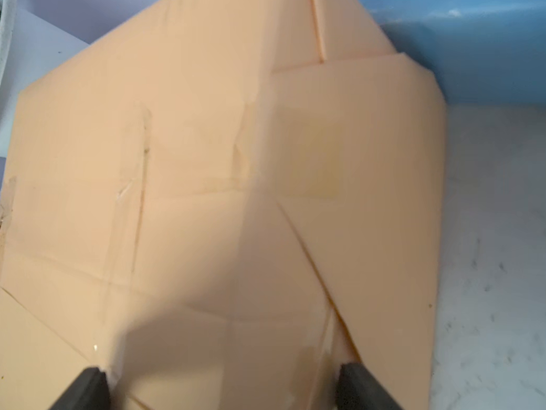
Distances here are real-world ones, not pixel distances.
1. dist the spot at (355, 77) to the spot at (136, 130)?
About 0.066m
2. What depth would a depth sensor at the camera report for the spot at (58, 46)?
About 0.314m
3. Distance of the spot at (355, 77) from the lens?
About 0.099m
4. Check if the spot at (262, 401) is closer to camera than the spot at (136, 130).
Yep
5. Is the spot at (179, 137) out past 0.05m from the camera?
Yep
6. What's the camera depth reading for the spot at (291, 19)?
About 0.081m
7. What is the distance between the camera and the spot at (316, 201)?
About 0.087m
